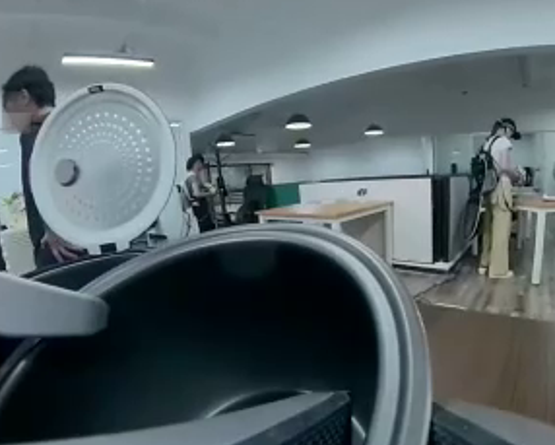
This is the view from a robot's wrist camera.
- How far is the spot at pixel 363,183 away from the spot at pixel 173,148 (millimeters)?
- 2684 millimeters
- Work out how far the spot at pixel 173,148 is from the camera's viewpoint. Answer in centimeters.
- 49 centimeters
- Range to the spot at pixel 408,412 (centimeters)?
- 7 centimeters
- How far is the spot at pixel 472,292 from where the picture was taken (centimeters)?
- 197 centimeters
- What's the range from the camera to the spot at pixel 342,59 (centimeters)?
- 299 centimeters
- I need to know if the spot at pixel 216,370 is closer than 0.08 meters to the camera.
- Nope
